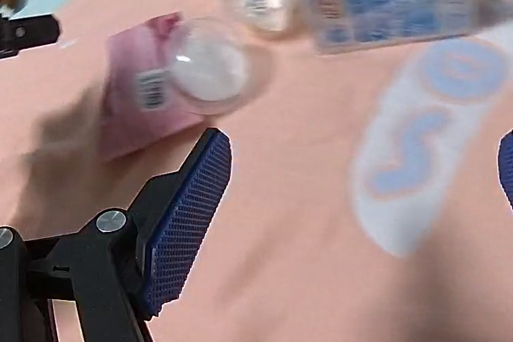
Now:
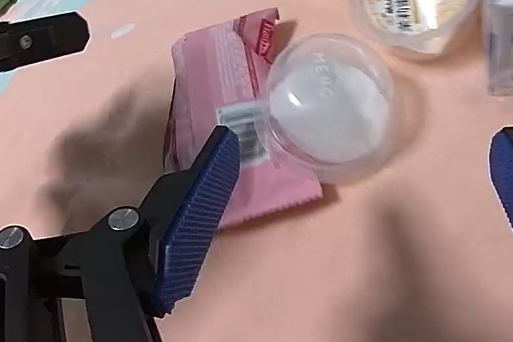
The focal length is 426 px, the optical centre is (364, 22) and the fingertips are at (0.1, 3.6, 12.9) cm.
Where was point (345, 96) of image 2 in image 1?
[218, 59]
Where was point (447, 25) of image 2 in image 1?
[284, 9]
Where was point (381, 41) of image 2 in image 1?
[245, 26]
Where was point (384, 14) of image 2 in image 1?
[246, 7]
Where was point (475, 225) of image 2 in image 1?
[299, 135]
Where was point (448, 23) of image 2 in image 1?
[284, 8]
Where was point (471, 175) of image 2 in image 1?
[297, 104]
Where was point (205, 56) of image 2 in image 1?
[129, 45]
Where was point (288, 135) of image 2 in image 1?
[179, 84]
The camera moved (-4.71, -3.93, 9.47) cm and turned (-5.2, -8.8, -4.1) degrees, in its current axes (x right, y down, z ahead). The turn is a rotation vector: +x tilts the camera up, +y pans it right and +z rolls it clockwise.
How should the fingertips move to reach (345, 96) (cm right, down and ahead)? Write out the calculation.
In image 1: (218, 59)
Lens distortion: small
Corrected for the turn = (218, 59) rotated by (5.2, 8.8, 4.1) degrees = (287, 12)
Parallax in y = 12 - 96 = -84 px
Pixels from centre = 12 - 22 = -10 px
Depth = (focal length * move down - pixels from centre * move ahead) / parallax = (426 * (-3.93) - (-10) * 9.47) / (-84) = (-1674.18 - (-94.7)) / (-84) = -1579.48 / (-84) = 18.8 cm
Right of the camera = (x - centre x) * depth / focal length = (345 - 364) * 18.8 / 426 = -0.8 cm
Down from the camera = (y - centre y) * depth / focal length = (96 - 22) * 18.8 / 426 = 3.3 cm
Offset = (right, down, depth) - fingertips = (-0.8, 3.3, 18.8) - (0.1, 3.6, 12.9) = (-0.9, -0.3, 5.9) cm
Between the fingers? no
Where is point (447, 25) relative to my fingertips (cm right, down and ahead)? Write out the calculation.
In image 1: (284, 9)
Lens distortion: small
Corrected for the turn = (284, 9) rotated by (5.2, 8.8, 4.1) degrees = (352, -33)
Parallax in x = 352 - 447 = -95 px
Pixels from centre = 352 - 364 = -12 px
Depth = (focal length * move right - pixels from centre * move ahead) / parallax = (426 * (-4.71) - (-12) * 9.47) / (-95) = (-2006.46 - (-113.64)) / (-95) = -1892.82 / (-95) = 19.9 cm
Right of the camera = (x - centre x) * depth / focal length = (447 - 364) * 19.9 / 426 = 3.9 cm
Down from the camera = (y - centre y) * depth / focal length = (25 - 22) * 19.9 / 426 = 0.1 cm
Offset = (right, down, depth) - fingertips = (3.9, 0.1, 19.9) - (0.1, 3.6, 12.9) = (3.8, -3.5, 7.0) cm
Between the fingers? no
